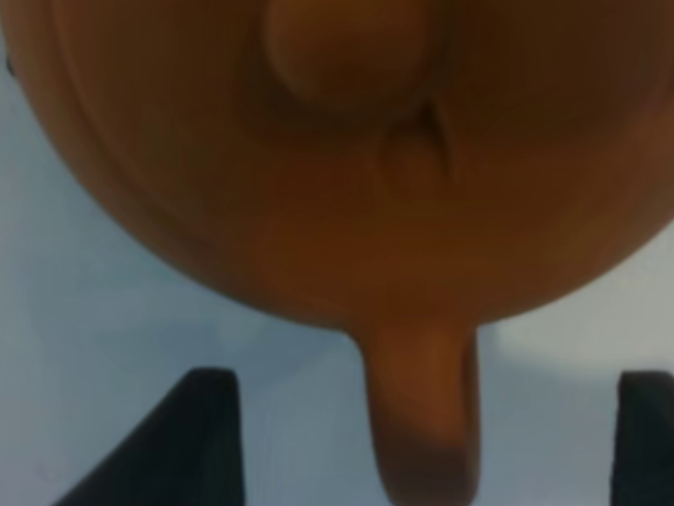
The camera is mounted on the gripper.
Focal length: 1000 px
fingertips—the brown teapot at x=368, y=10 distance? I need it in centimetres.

Around 5.8 cm

